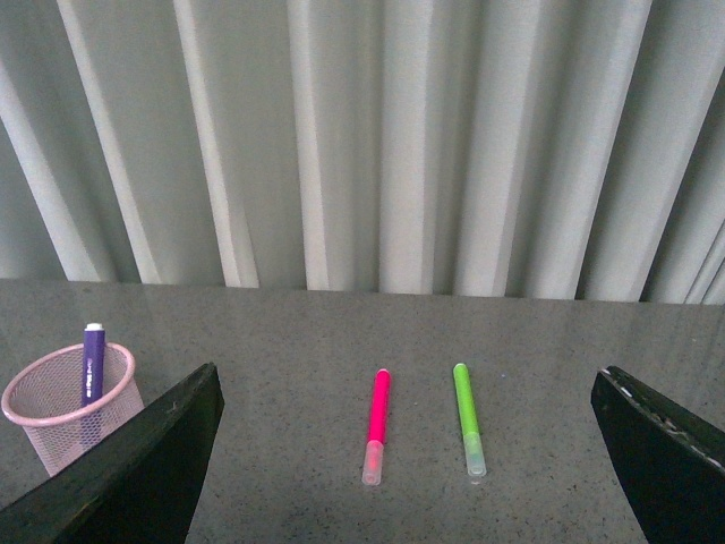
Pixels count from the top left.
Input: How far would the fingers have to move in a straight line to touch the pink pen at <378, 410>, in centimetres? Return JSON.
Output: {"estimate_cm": 35.0}
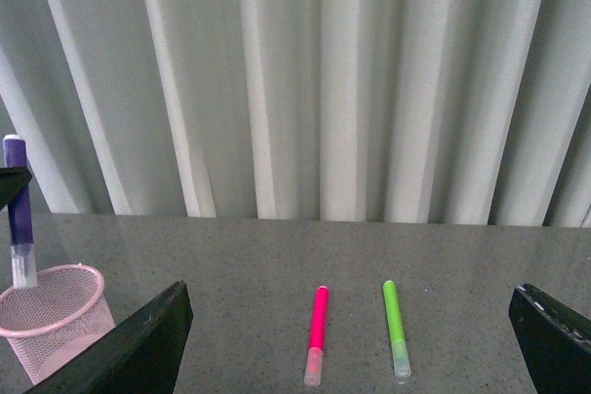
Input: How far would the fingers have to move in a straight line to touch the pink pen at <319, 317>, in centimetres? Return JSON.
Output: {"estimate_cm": 35.5}
